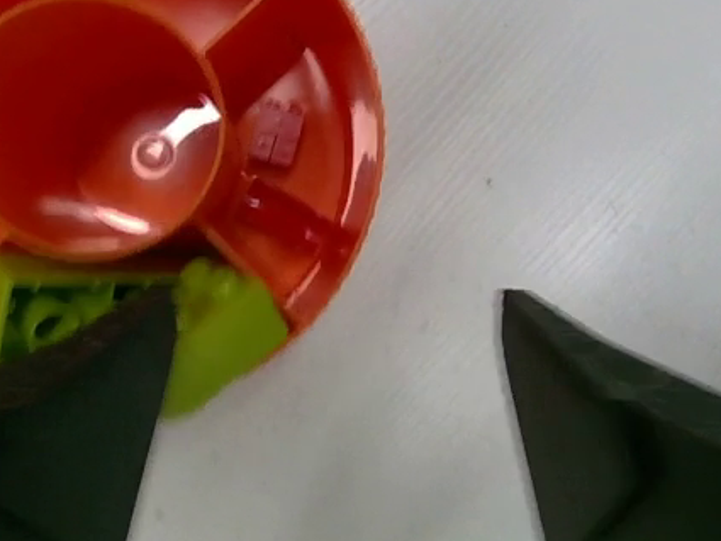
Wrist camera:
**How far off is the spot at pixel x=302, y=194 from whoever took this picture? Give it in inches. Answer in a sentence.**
In camera coordinates, the spot at pixel x=302, y=194 has a depth of 9.7 in.

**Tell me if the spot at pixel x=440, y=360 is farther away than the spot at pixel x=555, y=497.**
Yes.

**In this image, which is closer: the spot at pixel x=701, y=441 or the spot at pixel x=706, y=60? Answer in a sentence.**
Depth-wise, of the spot at pixel x=701, y=441 and the spot at pixel x=706, y=60, the nearer is the spot at pixel x=701, y=441.

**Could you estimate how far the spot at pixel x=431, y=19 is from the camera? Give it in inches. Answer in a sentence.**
The spot at pixel x=431, y=19 sits 10.9 in from the camera.

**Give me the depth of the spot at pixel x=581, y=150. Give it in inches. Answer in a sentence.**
From the viewpoint of this photo, the spot at pixel x=581, y=150 is 11.5 in away.

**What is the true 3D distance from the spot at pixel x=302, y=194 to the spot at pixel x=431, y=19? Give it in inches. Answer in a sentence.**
The actual distance between the spot at pixel x=302, y=194 and the spot at pixel x=431, y=19 is close to 3.9 in.

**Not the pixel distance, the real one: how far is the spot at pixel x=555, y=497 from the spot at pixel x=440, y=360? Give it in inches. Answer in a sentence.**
The real-world distance between the spot at pixel x=555, y=497 and the spot at pixel x=440, y=360 is approximately 7.2 in.

